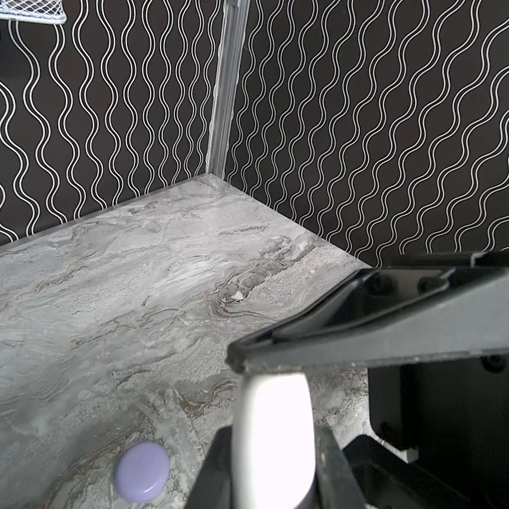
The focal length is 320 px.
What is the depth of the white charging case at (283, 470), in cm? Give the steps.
True size ≈ 1.9 cm
Endpoints: (231, 470), (314, 470)
Size in pixels = 314 − 231 = 83 px
Depth = focal length × true size / size in pixels = 320 × 1.9 / 83 = 7.3 cm
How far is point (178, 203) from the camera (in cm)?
70.4
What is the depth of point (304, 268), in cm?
65.4
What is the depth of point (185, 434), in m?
0.36
